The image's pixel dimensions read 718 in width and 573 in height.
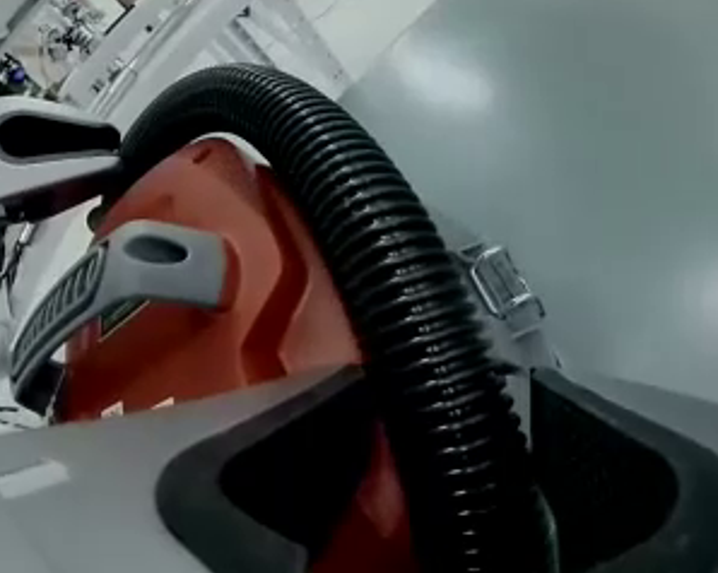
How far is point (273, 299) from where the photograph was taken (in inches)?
5.12

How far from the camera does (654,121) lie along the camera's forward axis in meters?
0.421

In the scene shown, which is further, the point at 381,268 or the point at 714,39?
the point at 714,39

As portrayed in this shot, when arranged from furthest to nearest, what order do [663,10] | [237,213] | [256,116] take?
1. [663,10]
2. [237,213]
3. [256,116]

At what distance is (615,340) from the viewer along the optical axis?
1.323ft

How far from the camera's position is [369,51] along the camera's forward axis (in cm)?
146.6

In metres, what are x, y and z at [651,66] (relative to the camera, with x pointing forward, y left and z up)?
(0.437, -0.523, 0.379)

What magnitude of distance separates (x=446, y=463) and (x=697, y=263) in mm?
493

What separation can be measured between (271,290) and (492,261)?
0.123m

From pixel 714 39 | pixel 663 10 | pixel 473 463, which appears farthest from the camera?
pixel 663 10

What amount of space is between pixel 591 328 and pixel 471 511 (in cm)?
42.5

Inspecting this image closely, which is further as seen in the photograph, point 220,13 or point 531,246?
point 220,13

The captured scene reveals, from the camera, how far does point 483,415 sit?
0.318 feet

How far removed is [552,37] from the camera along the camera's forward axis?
574 millimetres

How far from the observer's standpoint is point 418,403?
3.99 inches

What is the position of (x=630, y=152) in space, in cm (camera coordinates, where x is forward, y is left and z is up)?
(43.8, -42.0, 19.2)

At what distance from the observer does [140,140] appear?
0.211m

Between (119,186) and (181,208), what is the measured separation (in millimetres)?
109

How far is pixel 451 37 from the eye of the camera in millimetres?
739

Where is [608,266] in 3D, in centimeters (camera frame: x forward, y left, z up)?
(42.8, -33.7, 1.3)

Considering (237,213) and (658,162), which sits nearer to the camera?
(237,213)

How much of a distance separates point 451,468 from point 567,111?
644 mm

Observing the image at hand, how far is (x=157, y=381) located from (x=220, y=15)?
822 mm
